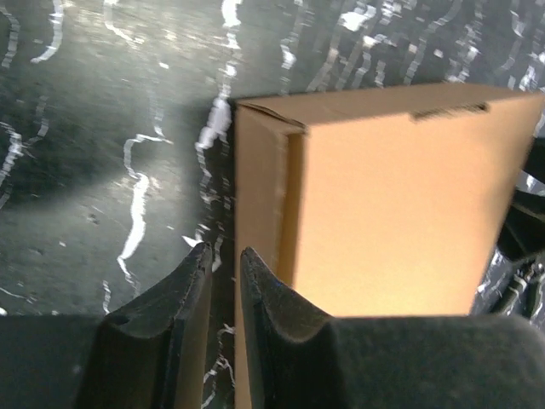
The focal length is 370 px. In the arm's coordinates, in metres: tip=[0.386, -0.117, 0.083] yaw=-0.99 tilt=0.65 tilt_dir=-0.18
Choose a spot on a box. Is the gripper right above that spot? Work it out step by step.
Box: pixel (378, 169)
Going straight down, the gripper lands at: (171, 199)
Error right in the picture: about 0.081 m
Error up in the picture: about 0.022 m
Picture right, in the arm's axes = (cos(yaw), sin(yaw)) = (cos(-0.99), sin(-0.99)) = (0.549, -0.836)
Picture up, in the arm's axes = (-sin(yaw), cos(yaw)) = (0.836, 0.549)
Move = error right * picture right + error up * picture up = 0.081 * (0.549, -0.836) + 0.022 * (0.836, 0.549) = (0.063, -0.056) m
New position = tip + move = (0.386, -0.117) + (0.063, -0.056) = (0.449, -0.173) m
Distance to move = sqrt(0.063^2 + (-0.056)^2) = 0.084 m
Lined up (within 0.02 m)? 0.084 >= 0.02, so no
